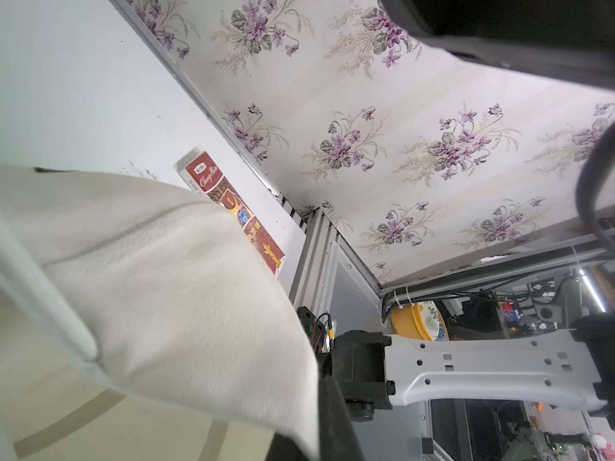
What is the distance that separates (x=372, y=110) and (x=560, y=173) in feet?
1.182

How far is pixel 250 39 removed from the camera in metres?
0.466

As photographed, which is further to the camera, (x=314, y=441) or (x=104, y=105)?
(x=104, y=105)

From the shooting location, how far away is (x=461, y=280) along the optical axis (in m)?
0.655

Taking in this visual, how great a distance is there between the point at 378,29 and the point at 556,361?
44.7 cm

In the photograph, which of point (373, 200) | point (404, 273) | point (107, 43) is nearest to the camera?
point (107, 43)

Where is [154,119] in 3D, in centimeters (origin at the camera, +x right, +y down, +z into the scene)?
(-19.1, -13.1, 37.6)

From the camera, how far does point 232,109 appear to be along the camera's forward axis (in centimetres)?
54.1

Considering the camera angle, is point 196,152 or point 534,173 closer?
point 196,152

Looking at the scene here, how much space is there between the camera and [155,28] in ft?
1.567

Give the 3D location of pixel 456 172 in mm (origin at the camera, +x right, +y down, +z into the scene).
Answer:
(283, -102, 551)

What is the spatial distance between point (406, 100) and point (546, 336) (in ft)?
1.200

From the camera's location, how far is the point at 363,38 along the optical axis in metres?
0.442

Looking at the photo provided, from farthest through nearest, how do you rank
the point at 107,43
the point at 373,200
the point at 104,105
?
the point at 373,200 → the point at 107,43 → the point at 104,105

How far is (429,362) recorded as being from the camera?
32.0cm

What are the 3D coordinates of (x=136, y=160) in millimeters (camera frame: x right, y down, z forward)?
(-192, -75, 341)

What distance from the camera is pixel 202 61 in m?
0.498

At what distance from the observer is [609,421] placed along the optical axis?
253 millimetres

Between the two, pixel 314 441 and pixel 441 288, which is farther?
pixel 441 288

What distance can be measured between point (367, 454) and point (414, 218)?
421 millimetres

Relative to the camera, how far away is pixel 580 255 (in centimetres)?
54.2

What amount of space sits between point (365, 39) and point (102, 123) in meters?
0.367

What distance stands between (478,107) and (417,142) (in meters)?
0.105
